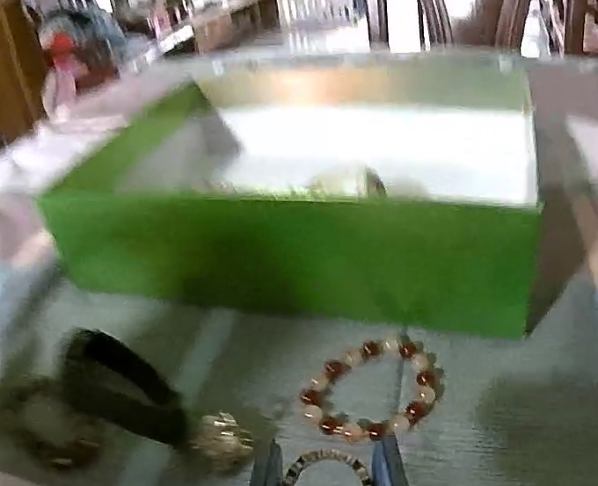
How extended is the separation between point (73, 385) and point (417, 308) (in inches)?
6.54

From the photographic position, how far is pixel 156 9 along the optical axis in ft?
11.13

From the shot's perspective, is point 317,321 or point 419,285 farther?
point 317,321

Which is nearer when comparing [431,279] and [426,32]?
[431,279]

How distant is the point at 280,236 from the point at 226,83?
0.24 m

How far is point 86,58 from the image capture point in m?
2.83

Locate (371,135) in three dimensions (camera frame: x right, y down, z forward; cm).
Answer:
(5.6, -8.5, 41.7)

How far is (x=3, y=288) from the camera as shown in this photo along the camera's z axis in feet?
1.16

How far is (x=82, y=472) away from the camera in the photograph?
8.40 inches

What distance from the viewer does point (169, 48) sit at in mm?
3393

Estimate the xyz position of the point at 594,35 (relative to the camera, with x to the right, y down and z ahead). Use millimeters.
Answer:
(1428, -1084, 2270)

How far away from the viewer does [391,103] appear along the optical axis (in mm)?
402

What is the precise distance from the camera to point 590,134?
39.6 centimetres

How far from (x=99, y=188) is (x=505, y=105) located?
0.959 feet

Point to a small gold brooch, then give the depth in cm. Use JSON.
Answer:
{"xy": [222, 436], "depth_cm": 20.6}

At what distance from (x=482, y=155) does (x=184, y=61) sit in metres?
0.60

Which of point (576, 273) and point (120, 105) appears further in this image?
point (120, 105)

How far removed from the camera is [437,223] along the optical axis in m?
0.22

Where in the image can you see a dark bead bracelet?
[49, 431]
